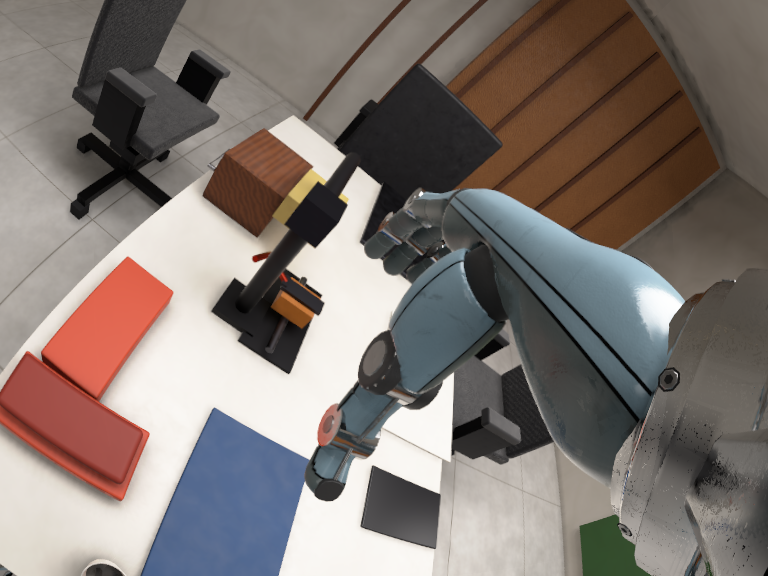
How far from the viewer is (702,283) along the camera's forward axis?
8.490ft

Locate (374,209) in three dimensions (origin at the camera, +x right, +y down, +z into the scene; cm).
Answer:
(-3.9, -32.3, 149.7)

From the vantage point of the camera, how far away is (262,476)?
24.17 inches

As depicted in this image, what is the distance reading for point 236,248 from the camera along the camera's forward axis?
0.907 meters

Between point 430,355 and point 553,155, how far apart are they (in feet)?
11.724

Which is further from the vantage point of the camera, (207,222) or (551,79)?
(551,79)

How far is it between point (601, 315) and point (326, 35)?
12.141ft

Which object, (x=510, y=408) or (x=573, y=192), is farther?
(x=573, y=192)

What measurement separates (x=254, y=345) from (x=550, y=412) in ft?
2.580

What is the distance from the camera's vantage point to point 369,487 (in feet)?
2.493

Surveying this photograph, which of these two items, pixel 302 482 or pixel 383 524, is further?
pixel 383 524

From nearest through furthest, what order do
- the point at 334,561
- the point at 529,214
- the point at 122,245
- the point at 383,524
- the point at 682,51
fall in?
the point at 529,214 < the point at 334,561 < the point at 122,245 < the point at 383,524 < the point at 682,51

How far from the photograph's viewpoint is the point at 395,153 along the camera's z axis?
6.132 feet

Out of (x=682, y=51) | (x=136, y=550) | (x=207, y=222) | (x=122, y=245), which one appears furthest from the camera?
(x=682, y=51)

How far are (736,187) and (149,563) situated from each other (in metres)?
4.968

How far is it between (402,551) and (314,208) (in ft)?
2.522

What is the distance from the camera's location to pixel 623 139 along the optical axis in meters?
2.776

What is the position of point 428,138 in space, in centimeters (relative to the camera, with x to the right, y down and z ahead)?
(22.9, -77.0, 179.1)

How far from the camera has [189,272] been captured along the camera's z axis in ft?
2.520

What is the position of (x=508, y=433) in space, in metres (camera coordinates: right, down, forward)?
(0.490, 0.572, 1.322)

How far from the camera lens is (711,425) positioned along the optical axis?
0.033m

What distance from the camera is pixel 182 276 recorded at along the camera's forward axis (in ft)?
2.457

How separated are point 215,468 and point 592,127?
3.640 meters
